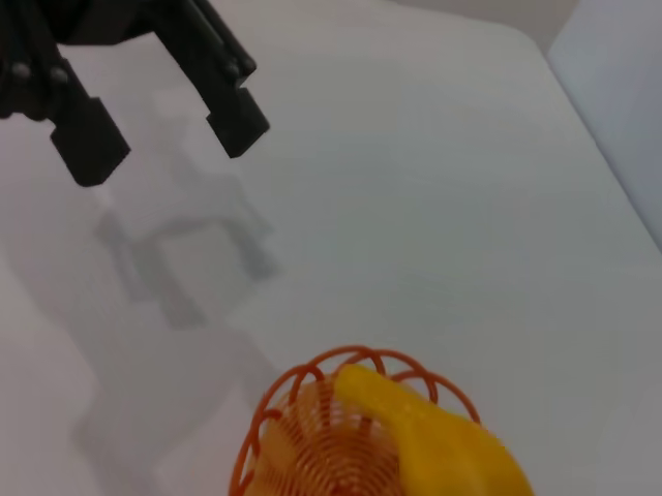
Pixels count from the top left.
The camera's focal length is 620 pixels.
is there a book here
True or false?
False
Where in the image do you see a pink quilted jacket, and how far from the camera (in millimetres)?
No pink quilted jacket visible
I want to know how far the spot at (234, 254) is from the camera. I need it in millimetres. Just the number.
349
